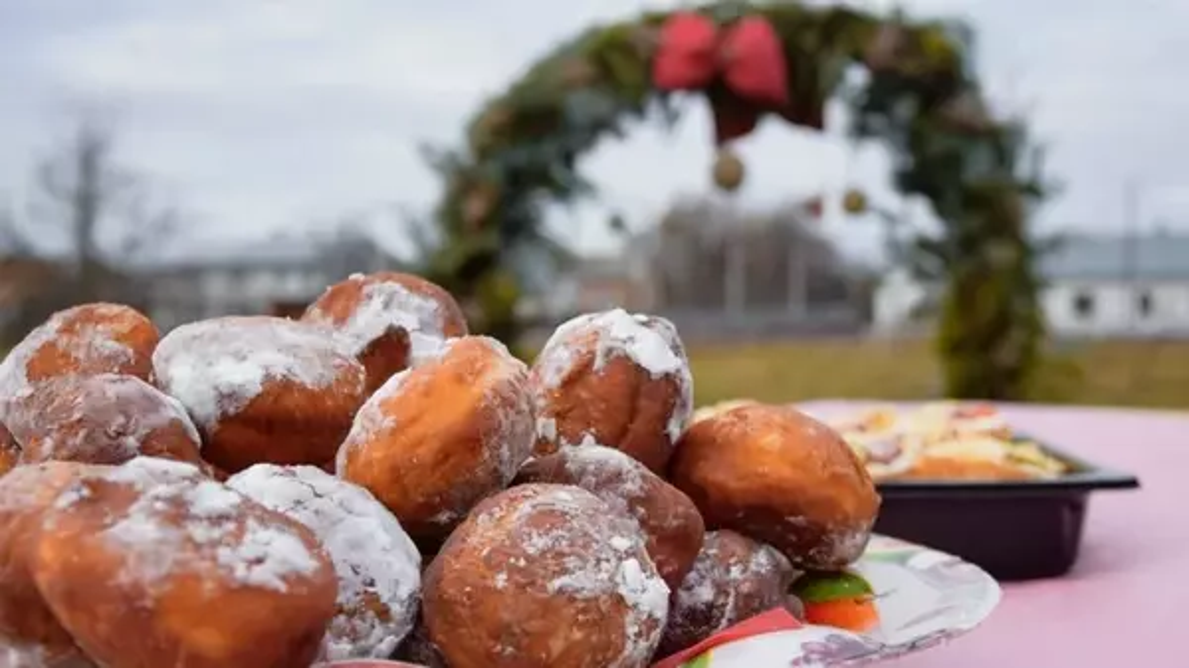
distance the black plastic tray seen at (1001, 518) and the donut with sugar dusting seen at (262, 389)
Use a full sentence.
The real-world distance between the black plastic tray seen at (1001, 518) and the donut with sugar dusting seen at (262, 389) is approximately 44.6 centimeters.
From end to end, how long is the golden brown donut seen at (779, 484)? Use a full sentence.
In real life, the golden brown donut seen at (779, 484) is about 8.5 centimeters long.
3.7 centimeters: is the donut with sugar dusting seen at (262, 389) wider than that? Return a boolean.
True
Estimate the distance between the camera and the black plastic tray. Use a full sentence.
Looking through the camera, the black plastic tray is about 109.1 centimeters away.
